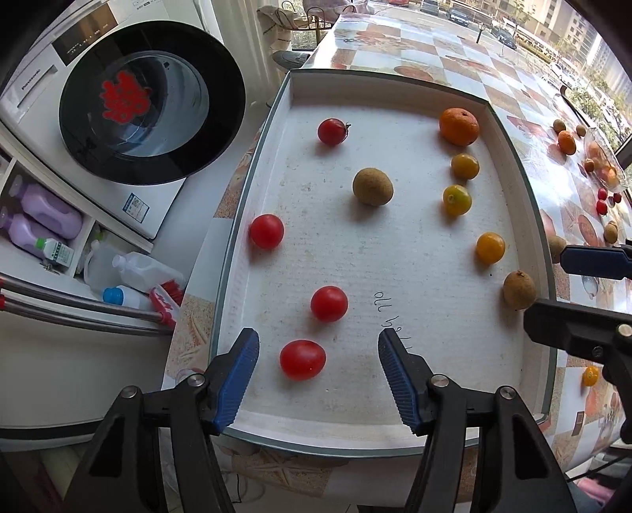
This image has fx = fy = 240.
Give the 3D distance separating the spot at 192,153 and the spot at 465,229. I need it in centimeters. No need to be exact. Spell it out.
sixty-five centimetres
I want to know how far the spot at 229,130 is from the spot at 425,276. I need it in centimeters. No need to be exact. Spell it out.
fifty-six centimetres
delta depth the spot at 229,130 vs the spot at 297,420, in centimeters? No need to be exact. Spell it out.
thirty-six centimetres
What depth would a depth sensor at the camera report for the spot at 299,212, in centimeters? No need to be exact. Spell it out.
sixteen centimetres
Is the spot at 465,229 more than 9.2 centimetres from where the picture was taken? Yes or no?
yes
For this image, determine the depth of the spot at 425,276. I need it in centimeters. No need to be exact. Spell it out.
fourteen centimetres
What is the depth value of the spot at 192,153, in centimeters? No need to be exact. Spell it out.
fifty-three centimetres
